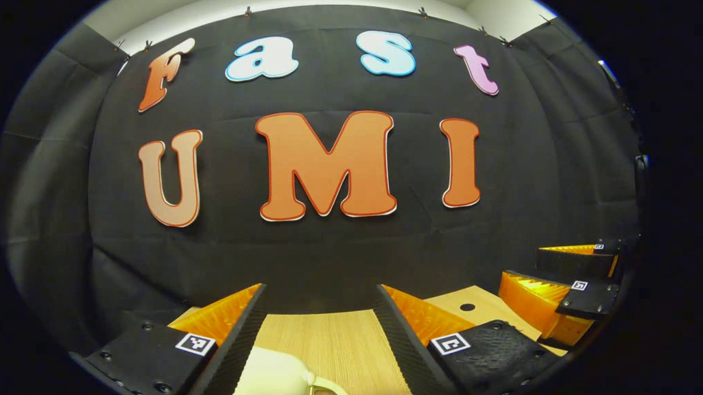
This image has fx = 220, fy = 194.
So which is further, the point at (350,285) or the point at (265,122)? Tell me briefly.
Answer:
Farther: the point at (350,285)
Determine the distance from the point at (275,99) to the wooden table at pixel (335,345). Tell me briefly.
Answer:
Estimated: 82.2cm.
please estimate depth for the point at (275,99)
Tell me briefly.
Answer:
52.0cm.
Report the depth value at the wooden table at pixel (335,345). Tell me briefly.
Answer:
The wooden table at pixel (335,345) sits about 51.1cm away.
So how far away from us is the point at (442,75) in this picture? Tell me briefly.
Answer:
The point at (442,75) sits about 58.1cm away.
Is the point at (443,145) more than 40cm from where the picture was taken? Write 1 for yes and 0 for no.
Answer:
1
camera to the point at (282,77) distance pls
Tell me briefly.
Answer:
Depth: 52.0cm.
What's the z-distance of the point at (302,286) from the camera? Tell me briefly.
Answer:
58.0cm or so.
